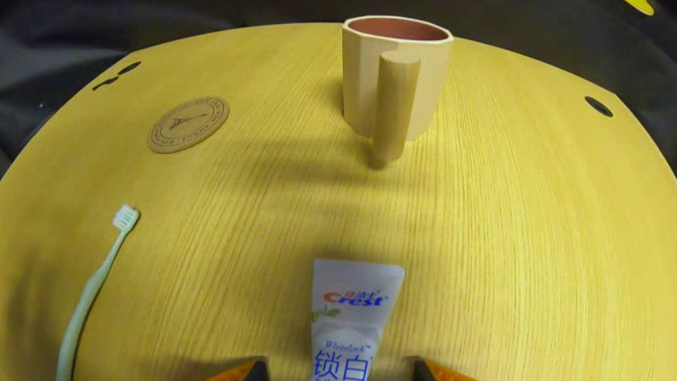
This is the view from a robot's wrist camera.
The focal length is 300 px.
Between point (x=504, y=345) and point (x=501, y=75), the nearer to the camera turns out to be point (x=504, y=345).
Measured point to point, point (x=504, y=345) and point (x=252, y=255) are 0.169 metres apart.
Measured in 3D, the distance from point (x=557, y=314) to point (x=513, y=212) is 0.090 metres.
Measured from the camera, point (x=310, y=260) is 0.172 metres away.
